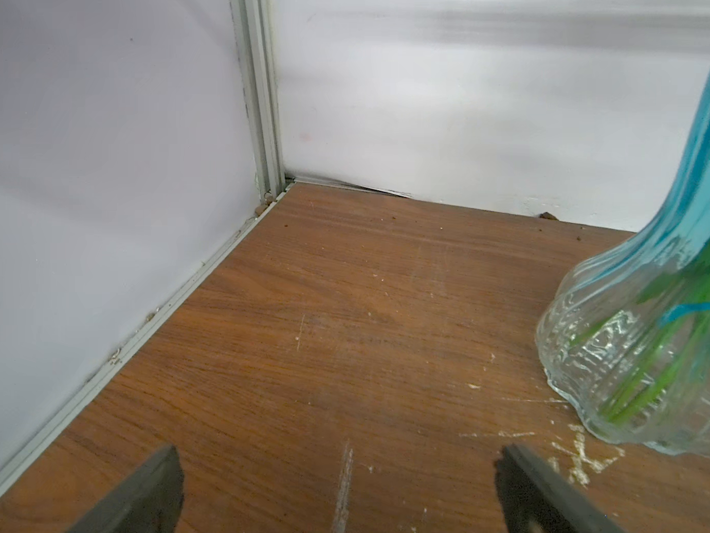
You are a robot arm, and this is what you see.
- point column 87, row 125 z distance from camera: 9.8 in
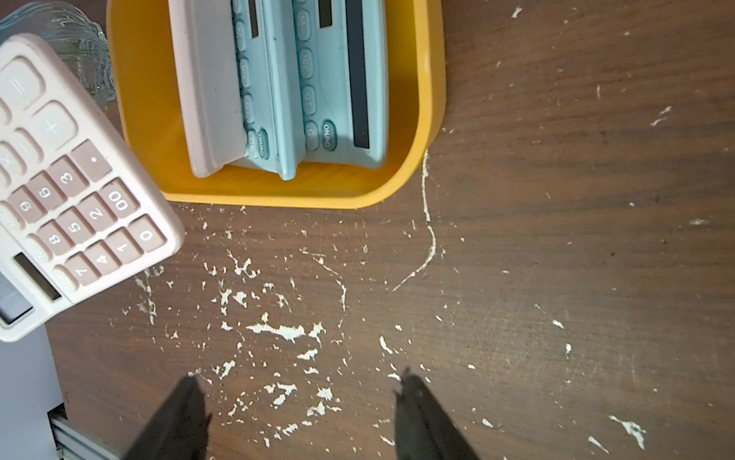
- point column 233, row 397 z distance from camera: 16.1 in
